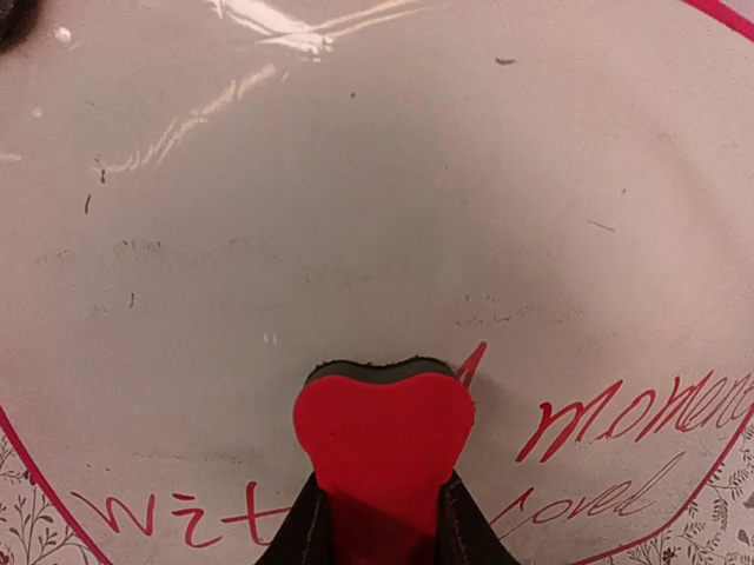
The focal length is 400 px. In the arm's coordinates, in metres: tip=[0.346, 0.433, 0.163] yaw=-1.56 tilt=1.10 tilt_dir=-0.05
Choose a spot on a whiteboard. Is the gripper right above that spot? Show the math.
Whiteboard: pixel (257, 191)
Going straight down, the gripper lands at: (384, 486)
Error right in the image ~ -0.031 m
Error up in the image ~ 0.046 m
Image right, in the arm's axes = (cos(yaw), sin(yaw)) = (cos(-1.56), sin(-1.56)) = (0.011, -1.000)
Image up, in the arm's axes = (-sin(yaw), cos(yaw)) = (1.000, 0.011)
Move = error right * image right + error up * image up = -0.031 * (0.011, -1.000) + 0.046 * (1.000, 0.011) = (0.046, 0.032) m
Goal = tip + move = (0.346, 0.433) + (0.046, 0.032) = (0.392, 0.465) m
Length of the move = sqrt(0.046**2 + 0.032**2) = 0.056 m
Lined up (within 0.02 m)? 0.056 >= 0.02, so no
